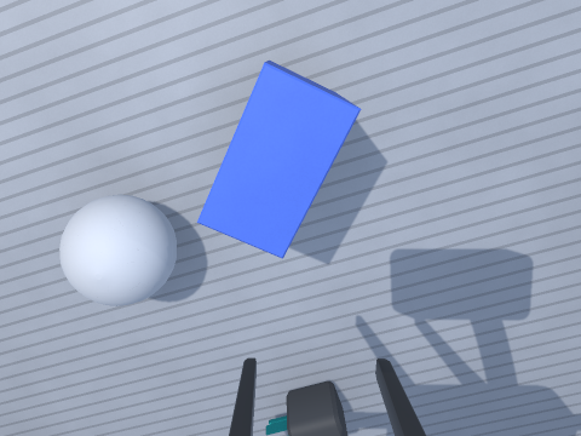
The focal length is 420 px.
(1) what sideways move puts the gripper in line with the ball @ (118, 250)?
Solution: left by 3.3 inches
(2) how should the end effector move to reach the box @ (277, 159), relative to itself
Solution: left by 0.4 inches; up by 1.6 inches; forward by 2.6 inches
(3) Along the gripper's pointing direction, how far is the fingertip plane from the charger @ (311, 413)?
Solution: 4.6 inches
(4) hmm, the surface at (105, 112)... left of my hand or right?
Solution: left
